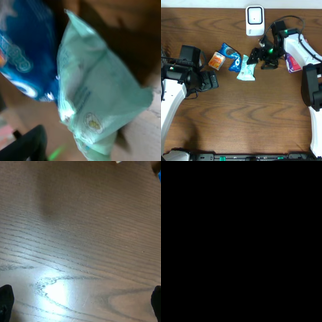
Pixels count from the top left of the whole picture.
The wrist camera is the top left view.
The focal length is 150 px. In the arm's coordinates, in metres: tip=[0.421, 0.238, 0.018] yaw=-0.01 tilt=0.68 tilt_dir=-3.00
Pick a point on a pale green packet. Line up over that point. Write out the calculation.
Pale green packet: pixel (94, 98)
Spot straight below the gripper: (102, 133)
Offset right in the picture ≈ -0.004 m
Offset up in the picture ≈ 0.026 m
Picture right, in the arm's axes = (cos(yaw), sin(yaw)) = (cos(-0.01), sin(-0.01)) = (1.000, -0.010)
Picture up, in the arm's axes = (-sin(yaw), cos(yaw)) = (0.010, 1.000)
Move = offset right · picture right + offset up · picture up = -0.004 · (1.000, -0.010) + 0.026 · (0.010, 1.000) = (-0.004, 0.026) m
New position = tip + move = (0.421, 0.238) + (-0.004, 0.026) = (0.417, 0.264) m
Distance to move = √((-0.004)² + 0.026²) = 0.026 m
Lined up already (within 0.02 m)? 0.026 ≥ 0.02, so no
